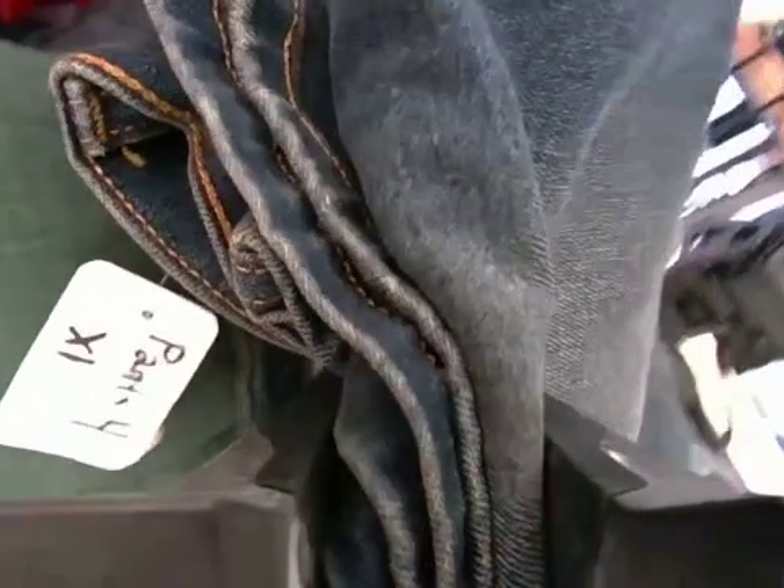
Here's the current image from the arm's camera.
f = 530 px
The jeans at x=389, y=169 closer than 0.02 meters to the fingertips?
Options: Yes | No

No

